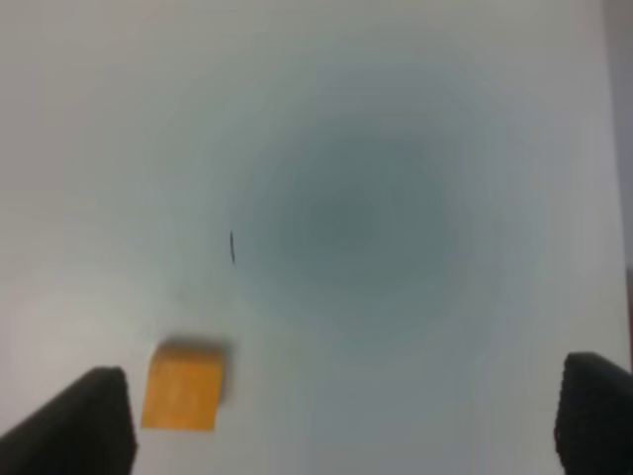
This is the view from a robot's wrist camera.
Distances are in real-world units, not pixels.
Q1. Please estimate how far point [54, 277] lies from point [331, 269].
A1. The straight-line distance between point [54, 277] and point [331, 269] is 17.1 cm.

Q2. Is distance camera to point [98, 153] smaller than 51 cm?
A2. Yes.

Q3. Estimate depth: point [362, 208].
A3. From the lens, point [362, 208] is about 40.8 cm away.

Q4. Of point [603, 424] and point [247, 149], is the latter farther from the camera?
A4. Yes.

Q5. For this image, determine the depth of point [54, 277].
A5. Point [54, 277] has a depth from the camera of 36.7 cm.

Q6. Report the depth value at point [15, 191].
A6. The estimated depth of point [15, 191] from the camera is 36.6 cm.

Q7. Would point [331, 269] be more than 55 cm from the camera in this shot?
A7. No.

